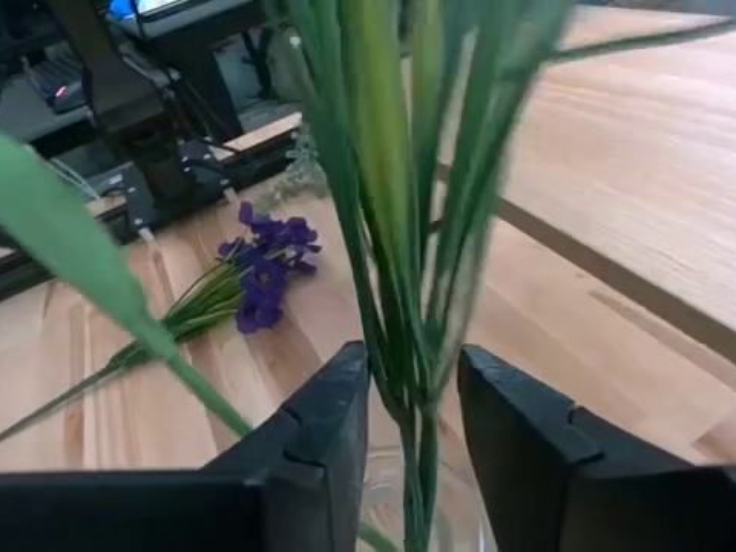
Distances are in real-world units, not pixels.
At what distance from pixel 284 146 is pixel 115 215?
0.225 metres

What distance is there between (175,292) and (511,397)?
45.2 cm

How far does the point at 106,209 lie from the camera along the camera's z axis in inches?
26.67

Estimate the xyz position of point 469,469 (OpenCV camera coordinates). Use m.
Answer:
(0.055, 0.105, 0.267)

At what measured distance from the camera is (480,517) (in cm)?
24.6

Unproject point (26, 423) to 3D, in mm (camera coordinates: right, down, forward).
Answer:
(-267, 116, 388)

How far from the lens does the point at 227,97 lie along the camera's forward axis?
40.44 inches

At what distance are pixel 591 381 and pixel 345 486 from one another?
25.6cm

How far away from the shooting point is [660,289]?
138 mm

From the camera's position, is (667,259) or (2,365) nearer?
(667,259)

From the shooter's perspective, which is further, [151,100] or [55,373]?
[151,100]

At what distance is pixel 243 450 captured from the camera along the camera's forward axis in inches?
2.47

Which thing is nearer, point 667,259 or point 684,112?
point 667,259

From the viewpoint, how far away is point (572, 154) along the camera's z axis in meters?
0.203

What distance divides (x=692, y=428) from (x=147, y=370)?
375 millimetres

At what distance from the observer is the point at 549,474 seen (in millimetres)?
63

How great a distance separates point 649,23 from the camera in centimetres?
28.7

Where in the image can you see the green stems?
[402,230]
